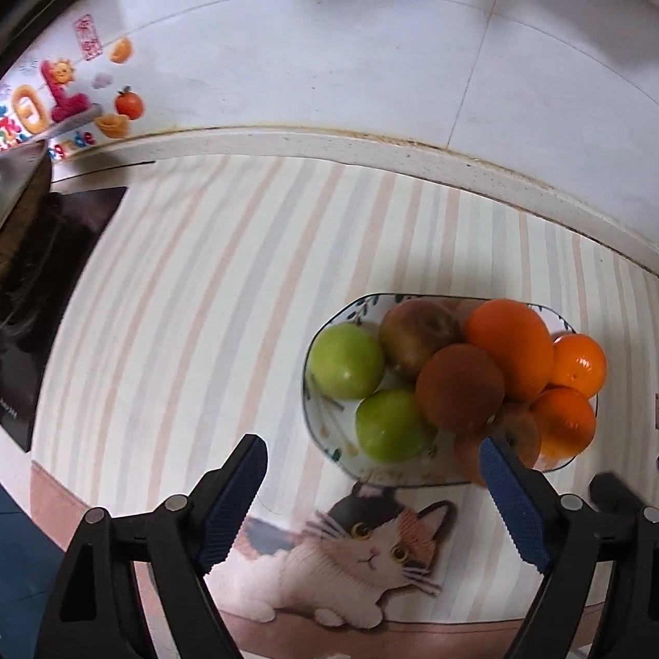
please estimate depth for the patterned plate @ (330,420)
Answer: About 24.4 centimeters.
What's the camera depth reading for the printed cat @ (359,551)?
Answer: About 22.8 centimeters.
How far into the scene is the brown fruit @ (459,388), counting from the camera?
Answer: About 17.9 centimeters.
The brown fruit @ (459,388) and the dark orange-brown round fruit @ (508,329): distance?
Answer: About 6.9 centimeters.
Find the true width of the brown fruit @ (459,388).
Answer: About 5.4 centimeters.
